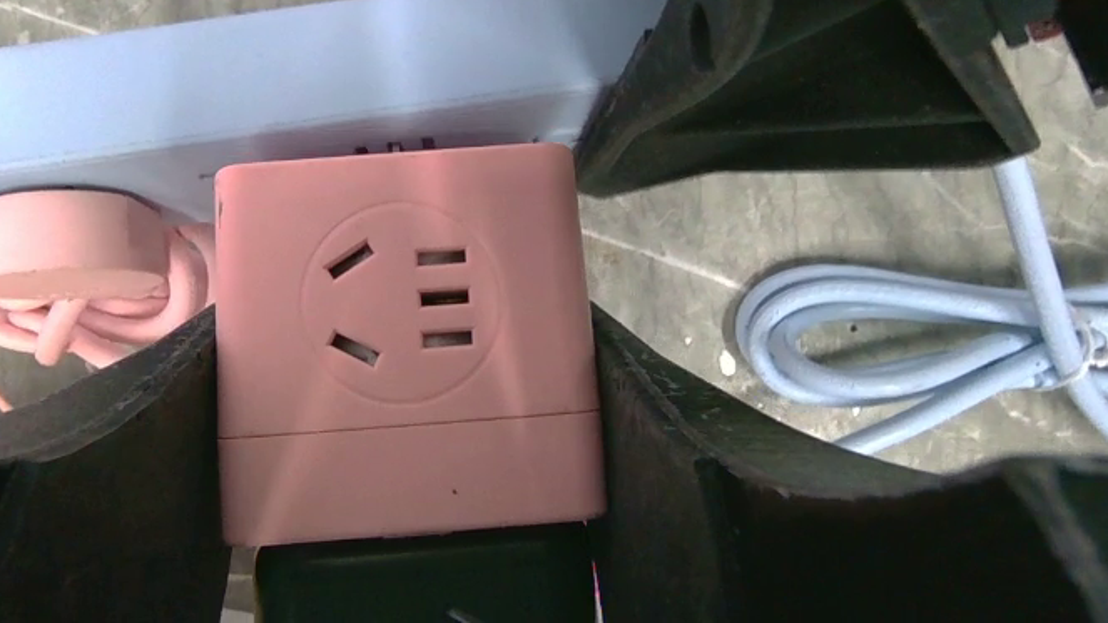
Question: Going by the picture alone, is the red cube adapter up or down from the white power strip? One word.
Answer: Down

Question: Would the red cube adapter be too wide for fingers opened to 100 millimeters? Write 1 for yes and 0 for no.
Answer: 0

